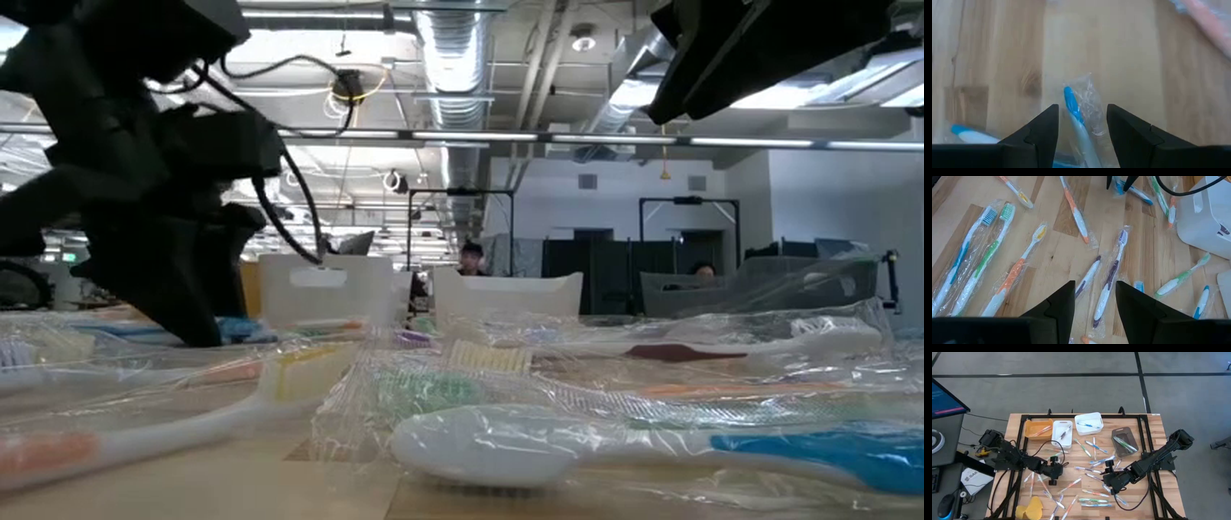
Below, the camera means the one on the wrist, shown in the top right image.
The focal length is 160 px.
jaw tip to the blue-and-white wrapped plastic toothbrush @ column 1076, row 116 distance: 0.4 in
